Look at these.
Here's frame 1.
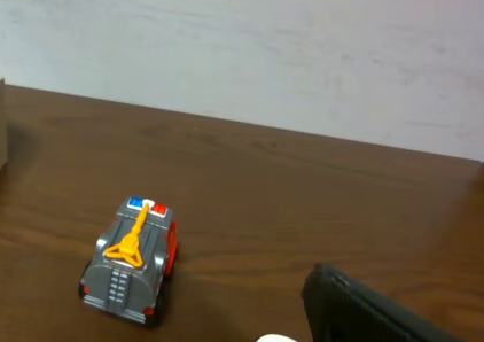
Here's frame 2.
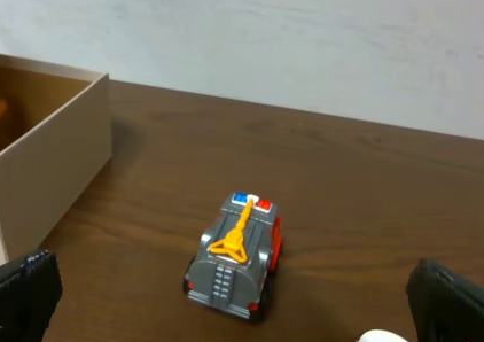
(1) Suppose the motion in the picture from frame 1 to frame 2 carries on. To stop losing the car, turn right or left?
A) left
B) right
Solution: B)
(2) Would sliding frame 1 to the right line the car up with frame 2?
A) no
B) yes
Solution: B)
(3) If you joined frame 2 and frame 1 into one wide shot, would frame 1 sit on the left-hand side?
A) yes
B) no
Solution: B)
